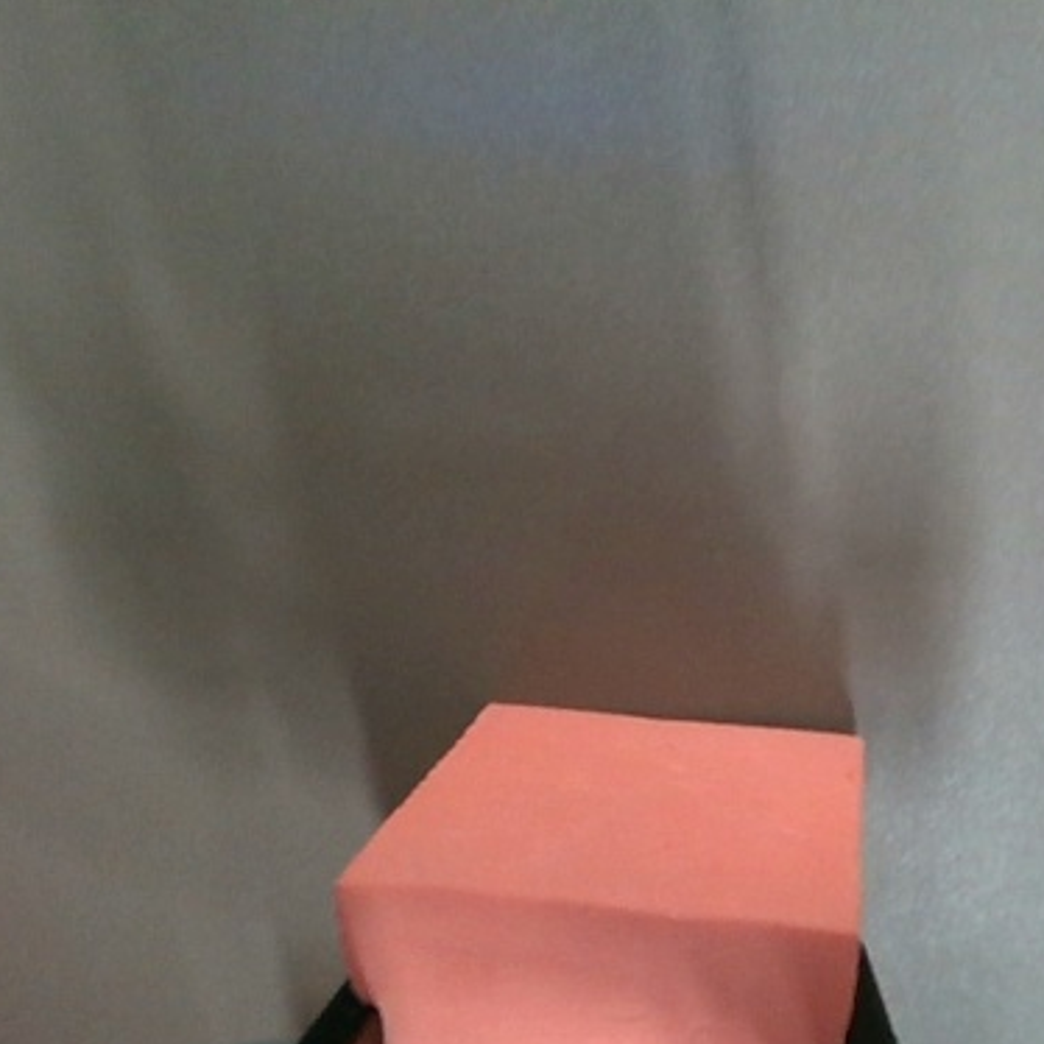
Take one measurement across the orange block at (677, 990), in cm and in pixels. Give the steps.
Actual size ≈ 5.5 cm
Opposite edges: (364, 990), (849, 990)
Size in pixels = 849 − 364 = 485 px
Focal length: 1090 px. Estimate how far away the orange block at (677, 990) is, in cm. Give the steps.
Distance from the camera = focal length × actual size ÷ size in pixels = 1090 × 5.5 ÷ 485 = 12.4 cm
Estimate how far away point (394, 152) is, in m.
0.155
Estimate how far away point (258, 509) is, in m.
0.171
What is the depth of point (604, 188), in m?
0.154
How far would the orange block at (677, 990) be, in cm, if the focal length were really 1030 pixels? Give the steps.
Distance from the camera = focal length × actual size ÷ size in pixels = 1030 × 5.5 ÷ 485 = 11.7 cm
